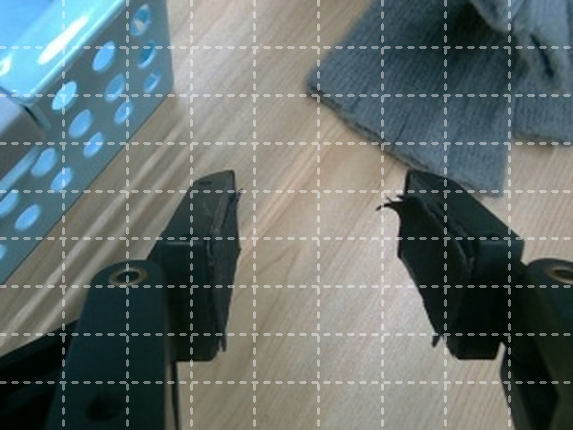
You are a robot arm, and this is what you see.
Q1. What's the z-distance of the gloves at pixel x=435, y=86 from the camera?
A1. 184 millimeters

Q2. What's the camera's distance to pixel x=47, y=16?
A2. 81 millimeters

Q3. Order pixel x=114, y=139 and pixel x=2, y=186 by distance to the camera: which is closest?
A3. pixel x=2, y=186

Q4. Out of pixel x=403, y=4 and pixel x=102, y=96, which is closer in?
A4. pixel x=102, y=96

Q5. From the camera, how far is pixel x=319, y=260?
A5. 162 millimeters

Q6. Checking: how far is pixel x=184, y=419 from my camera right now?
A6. 140 millimeters

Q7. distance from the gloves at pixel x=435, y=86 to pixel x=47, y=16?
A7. 152 millimeters

